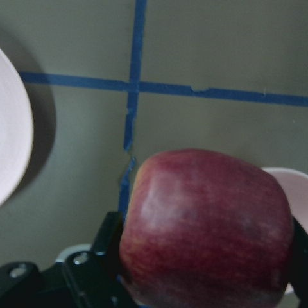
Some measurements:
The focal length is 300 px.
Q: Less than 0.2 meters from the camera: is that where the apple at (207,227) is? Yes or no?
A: yes
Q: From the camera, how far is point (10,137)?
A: 0.282 meters, roughly.
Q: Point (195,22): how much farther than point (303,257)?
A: 0.164 meters, approximately.
